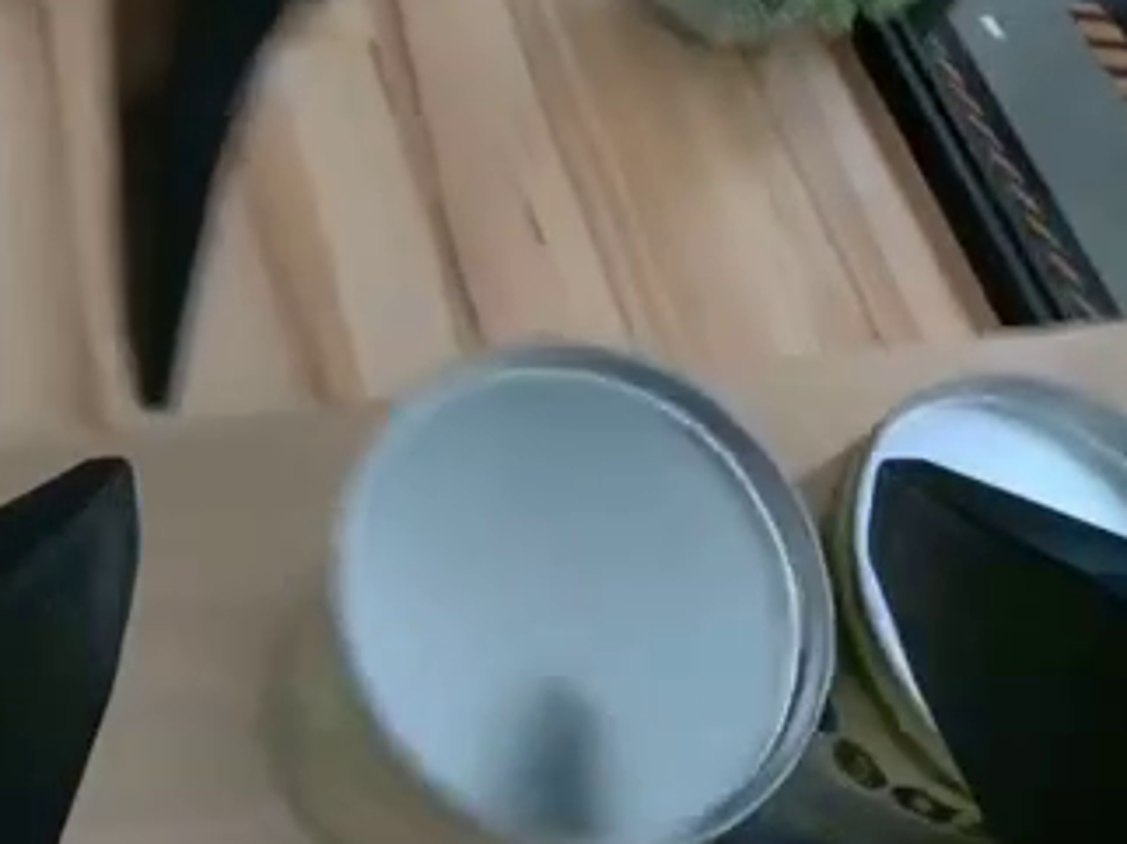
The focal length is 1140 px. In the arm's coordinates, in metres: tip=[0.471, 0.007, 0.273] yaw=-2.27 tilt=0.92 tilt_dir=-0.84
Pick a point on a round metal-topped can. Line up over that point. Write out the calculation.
Round metal-topped can: at (572, 621)
Spot straight below the gripper: (341, 757)
Gap right in the picture: about 0.017 m
Gap up in the picture: about 0.001 m
Picture right, in the arm's axes = (cos(yaw), sin(yaw)) = (cos(-2.27), sin(-2.27)) = (-0.644, -0.765)
Picture up, in the arm's axes = (-sin(yaw), cos(yaw)) = (0.765, -0.644)
Move = gap right * picture right + gap up * picture up = 0.017 * (-0.644, -0.765) + 0.001 * (0.765, -0.644) = (-0.010, -0.014) m
Goal = tip + move = (0.471, 0.007) + (-0.010, -0.014) = (0.461, -0.007) m
Distance to move = sqrt((-0.010)^2 + (-0.014)^2) = 0.017 m
Lined up before the move (within 0.02 m)? 0.017 < 0.02, so yes
